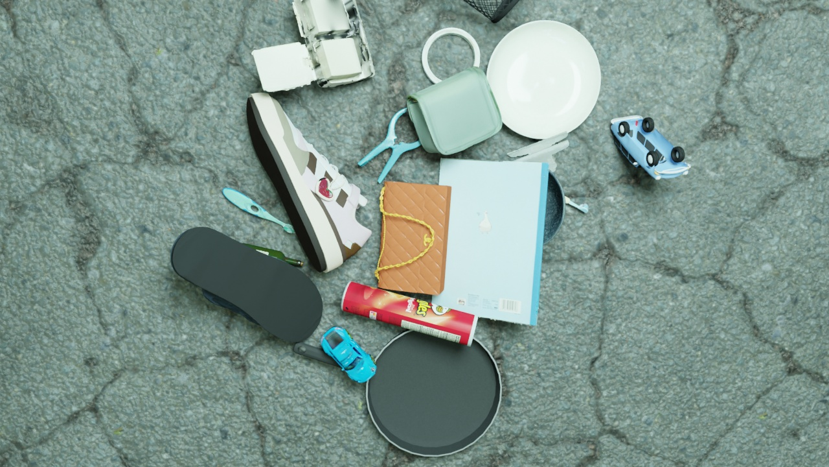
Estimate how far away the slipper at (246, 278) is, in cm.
93.4
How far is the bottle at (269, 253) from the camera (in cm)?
96.5
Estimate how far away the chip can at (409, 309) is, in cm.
95.3
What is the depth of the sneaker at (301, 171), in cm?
92.5
